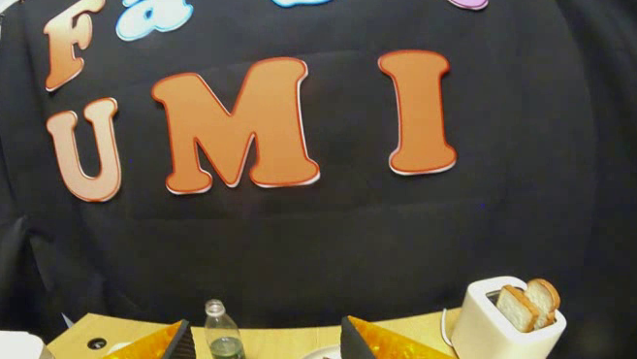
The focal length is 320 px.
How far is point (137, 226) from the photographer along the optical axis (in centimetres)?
70.7

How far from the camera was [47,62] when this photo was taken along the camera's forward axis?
616 millimetres

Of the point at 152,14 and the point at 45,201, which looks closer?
the point at 152,14

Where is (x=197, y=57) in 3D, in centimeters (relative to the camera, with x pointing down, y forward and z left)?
(-32.7, 63.7, 27.0)

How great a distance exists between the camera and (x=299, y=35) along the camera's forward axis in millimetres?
634

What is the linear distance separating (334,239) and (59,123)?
84.4 cm

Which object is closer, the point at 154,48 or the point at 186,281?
the point at 154,48

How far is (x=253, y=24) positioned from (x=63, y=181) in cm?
73.4

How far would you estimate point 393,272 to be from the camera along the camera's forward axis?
0.720m

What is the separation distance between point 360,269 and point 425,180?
27.9 centimetres

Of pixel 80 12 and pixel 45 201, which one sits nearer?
pixel 80 12

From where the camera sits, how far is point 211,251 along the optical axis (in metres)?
0.713

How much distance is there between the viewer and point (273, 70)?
643 millimetres

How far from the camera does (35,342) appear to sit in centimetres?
29.8

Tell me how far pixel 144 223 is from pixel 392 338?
75.7 centimetres

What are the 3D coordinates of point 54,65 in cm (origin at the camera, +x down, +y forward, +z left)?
(-40.6, 62.0, 76.1)

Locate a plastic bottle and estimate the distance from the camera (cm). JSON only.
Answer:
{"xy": [226, 356], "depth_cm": 43.0}

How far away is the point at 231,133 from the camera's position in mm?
665
